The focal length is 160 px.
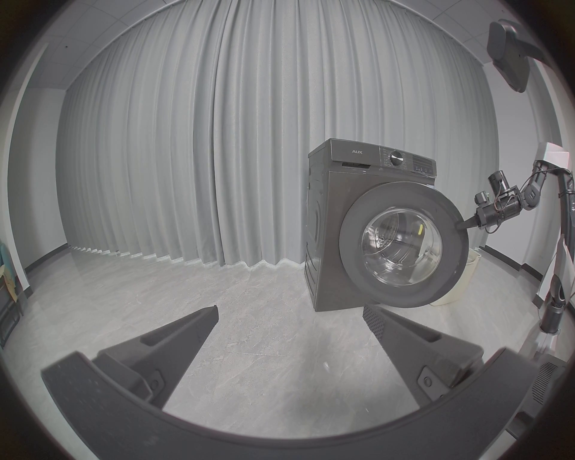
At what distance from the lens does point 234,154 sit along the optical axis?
0.994 metres

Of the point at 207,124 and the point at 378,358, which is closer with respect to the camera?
the point at 378,358

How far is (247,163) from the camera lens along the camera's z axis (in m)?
1.017

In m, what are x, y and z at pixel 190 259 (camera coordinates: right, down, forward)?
(-0.852, 0.268, 1.247)

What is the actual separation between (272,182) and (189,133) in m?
0.721

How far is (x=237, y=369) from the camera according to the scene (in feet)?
1.593

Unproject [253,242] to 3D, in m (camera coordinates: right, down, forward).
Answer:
(-0.257, 0.097, 1.215)

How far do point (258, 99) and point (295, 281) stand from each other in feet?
4.274

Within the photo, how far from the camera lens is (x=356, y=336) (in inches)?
24.72

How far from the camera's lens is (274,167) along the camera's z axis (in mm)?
1031

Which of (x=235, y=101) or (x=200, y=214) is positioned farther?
(x=200, y=214)

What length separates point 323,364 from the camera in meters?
0.508

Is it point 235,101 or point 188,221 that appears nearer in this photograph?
point 235,101

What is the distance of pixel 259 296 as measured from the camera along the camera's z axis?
3.041ft

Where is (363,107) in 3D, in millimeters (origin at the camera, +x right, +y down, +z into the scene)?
(560, -887, 870)

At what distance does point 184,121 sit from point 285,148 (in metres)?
0.796

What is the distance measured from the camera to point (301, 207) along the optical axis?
43.47 inches

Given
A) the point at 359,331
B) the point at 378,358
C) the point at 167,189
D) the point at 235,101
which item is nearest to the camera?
the point at 378,358

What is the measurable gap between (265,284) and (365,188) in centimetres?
85.0

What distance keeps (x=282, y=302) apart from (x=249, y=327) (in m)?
0.252

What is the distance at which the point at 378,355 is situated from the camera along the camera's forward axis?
0.510m

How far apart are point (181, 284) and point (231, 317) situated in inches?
20.81

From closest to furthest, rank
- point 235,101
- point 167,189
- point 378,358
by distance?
point 378,358 < point 235,101 < point 167,189
